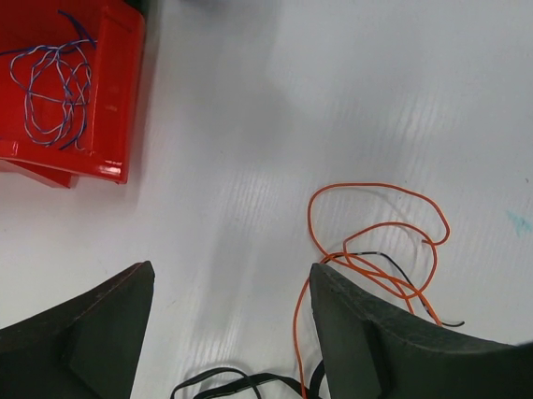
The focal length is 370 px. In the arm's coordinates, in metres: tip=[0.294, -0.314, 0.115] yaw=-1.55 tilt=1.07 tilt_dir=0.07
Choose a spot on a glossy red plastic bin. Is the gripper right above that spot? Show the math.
Glossy red plastic bin: pixel (4, 25)
Going straight down, the gripper lands at: (251, 279)
Gap right in the image: about -0.163 m
Gap up in the image: about 0.171 m
Image right, in the arm's axes = (cos(yaw), sin(yaw)) = (cos(-1.55), sin(-1.55)) = (0.021, -1.000)
Image up, in the arm's axes = (-sin(yaw), cos(yaw)) = (1.000, 0.021)
Move = gap right * image right + gap up * image up = -0.163 * (0.021, -1.000) + 0.171 * (1.000, 0.021) = (0.168, 0.167) m
Goal = tip + move = (0.294, -0.314) + (0.168, 0.167) = (0.462, -0.147) m
Length of the move = sqrt(0.168^2 + 0.167^2) = 0.237 m
Lined up (within 0.02 m)? 0.237 >= 0.02, so no
